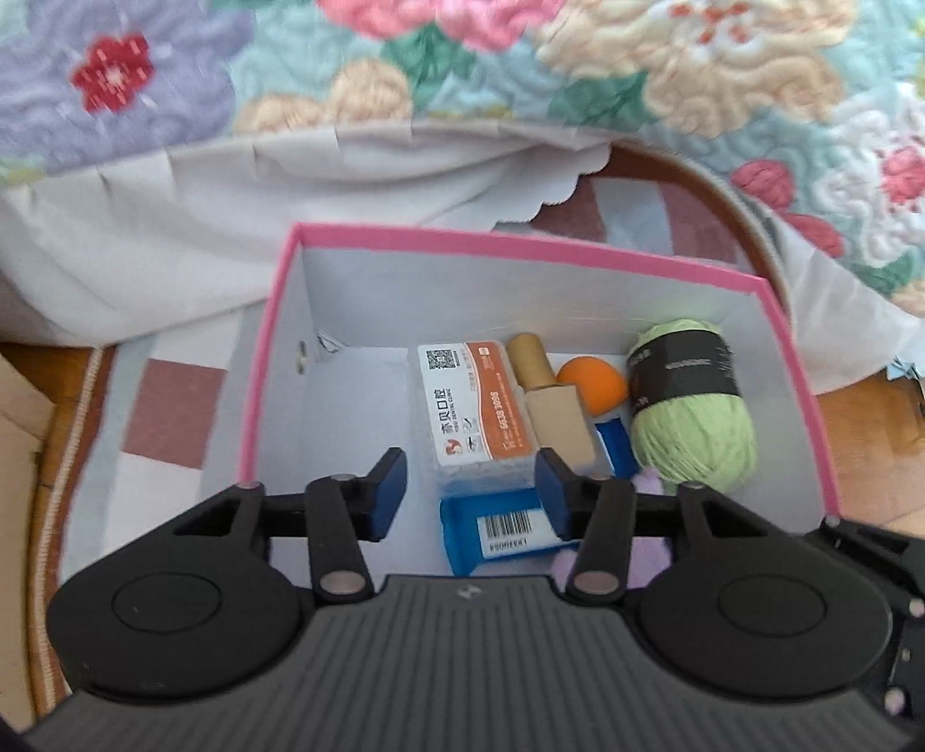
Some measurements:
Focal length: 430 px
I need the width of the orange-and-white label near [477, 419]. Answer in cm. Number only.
4.8
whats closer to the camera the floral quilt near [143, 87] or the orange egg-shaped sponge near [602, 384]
floral quilt
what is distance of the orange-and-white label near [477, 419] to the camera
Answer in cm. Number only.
22.1
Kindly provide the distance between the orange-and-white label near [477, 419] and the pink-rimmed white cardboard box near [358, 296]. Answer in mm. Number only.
92
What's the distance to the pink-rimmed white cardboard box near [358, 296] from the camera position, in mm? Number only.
230
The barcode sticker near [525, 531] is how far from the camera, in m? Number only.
0.218
